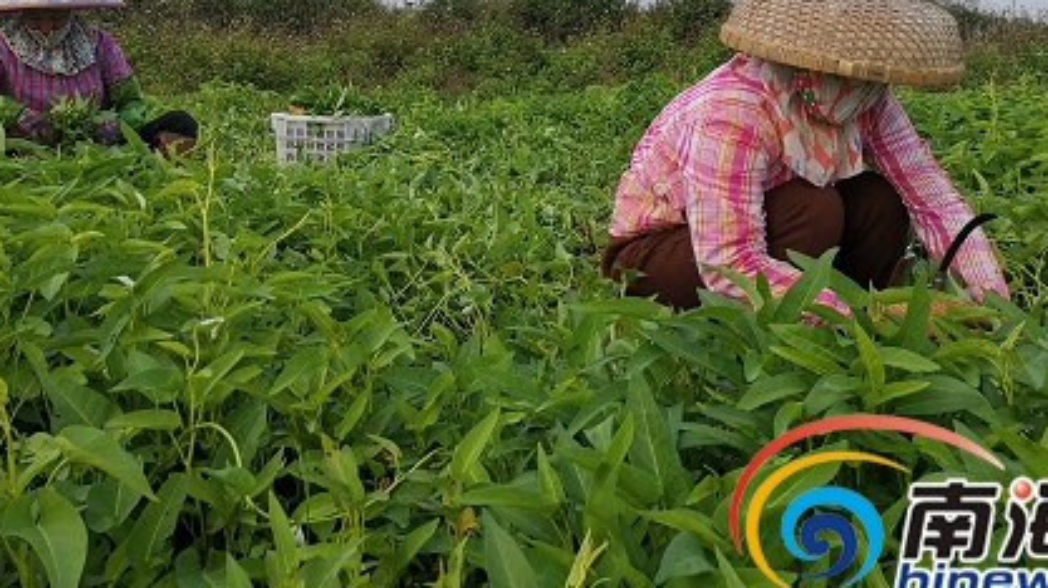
Q: How broad is the pink plaid shirt at <745, 167>? A rough figure will do. Tell me briefly.
A: 0.5 m
Q: What's the distance from my viewpoint to the brown trousers at <785, 232>? A rough figure will do. Answer in a sentence.
A: It's about 3.4 m away.
